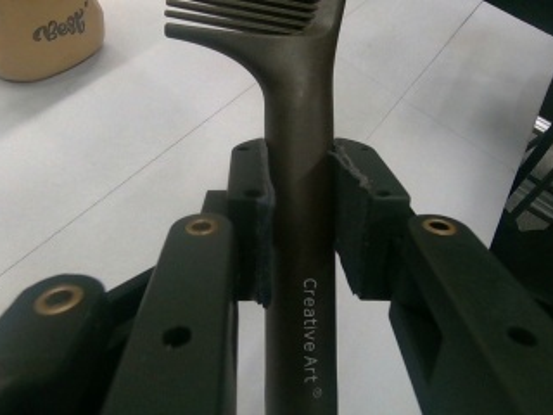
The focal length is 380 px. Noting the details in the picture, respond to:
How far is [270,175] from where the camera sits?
9.9 centimetres

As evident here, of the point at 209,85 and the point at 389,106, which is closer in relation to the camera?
the point at 209,85

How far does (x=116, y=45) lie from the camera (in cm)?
27.0

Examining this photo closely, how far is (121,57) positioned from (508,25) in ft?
1.400

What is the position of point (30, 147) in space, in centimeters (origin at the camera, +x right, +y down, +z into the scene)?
(-14.1, -3.4, 21.3)

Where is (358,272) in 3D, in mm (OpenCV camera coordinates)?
(19, 15, 86)

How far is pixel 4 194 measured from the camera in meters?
0.195

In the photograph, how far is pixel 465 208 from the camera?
263 mm

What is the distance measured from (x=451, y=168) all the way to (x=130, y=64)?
246 millimetres

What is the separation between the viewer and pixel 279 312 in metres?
0.092

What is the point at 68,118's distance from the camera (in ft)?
0.750

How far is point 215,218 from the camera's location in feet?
0.260

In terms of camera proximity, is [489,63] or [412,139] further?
[489,63]

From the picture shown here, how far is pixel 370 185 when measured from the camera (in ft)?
0.271

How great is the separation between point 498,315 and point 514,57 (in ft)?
1.435

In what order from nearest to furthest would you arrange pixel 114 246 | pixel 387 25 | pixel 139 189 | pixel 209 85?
pixel 114 246 < pixel 139 189 < pixel 209 85 < pixel 387 25

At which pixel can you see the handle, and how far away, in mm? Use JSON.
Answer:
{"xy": [298, 215], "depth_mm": 96}

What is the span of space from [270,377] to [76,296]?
52mm
